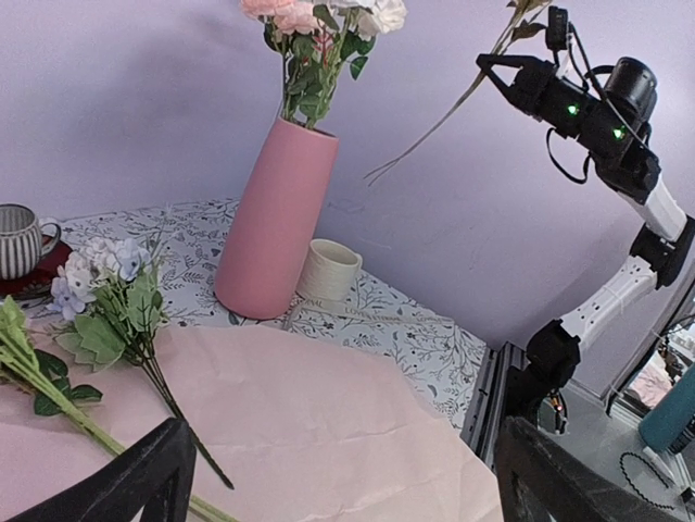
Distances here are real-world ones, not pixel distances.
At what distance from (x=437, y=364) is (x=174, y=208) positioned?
60.9 centimetres

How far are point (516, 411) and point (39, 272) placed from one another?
0.746 meters

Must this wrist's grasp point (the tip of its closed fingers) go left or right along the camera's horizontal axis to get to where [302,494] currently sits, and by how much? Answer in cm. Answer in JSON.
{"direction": "left", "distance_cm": 3.9}

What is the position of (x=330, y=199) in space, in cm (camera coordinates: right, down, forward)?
(-3.3, -14.0, 90.7)

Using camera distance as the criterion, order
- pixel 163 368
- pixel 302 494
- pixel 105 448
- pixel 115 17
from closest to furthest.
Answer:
pixel 105 448 → pixel 302 494 → pixel 163 368 → pixel 115 17

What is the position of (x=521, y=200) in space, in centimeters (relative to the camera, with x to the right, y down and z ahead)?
(36.8, -11.5, 70.0)

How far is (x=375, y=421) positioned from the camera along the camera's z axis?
416 mm

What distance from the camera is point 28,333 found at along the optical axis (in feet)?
1.004

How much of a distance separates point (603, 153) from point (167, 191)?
0.764 m

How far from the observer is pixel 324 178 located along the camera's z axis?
1.503 feet

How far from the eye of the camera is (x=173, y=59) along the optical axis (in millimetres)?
556

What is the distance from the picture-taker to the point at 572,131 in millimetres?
343

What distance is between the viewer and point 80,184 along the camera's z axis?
525 millimetres

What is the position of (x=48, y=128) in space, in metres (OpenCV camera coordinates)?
(-0.456, -0.196, 0.421)

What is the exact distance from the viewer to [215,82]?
670 millimetres

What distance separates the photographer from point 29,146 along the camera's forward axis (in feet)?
1.331

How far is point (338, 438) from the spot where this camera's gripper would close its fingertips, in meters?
0.320

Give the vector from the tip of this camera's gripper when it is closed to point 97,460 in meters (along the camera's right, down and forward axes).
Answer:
(-0.213, 0.124, 0.142)

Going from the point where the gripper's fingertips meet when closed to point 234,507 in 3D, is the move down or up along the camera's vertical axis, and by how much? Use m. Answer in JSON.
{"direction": "down", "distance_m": 0.165}

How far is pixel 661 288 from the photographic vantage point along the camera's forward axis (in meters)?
0.583

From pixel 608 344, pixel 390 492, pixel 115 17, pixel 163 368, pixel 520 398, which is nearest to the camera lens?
pixel 390 492

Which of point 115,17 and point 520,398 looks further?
point 520,398

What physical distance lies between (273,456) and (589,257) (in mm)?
693

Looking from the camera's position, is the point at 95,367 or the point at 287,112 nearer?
the point at 95,367

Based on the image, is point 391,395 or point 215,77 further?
point 215,77

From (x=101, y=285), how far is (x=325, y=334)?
33.7 cm

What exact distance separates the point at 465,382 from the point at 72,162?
755mm
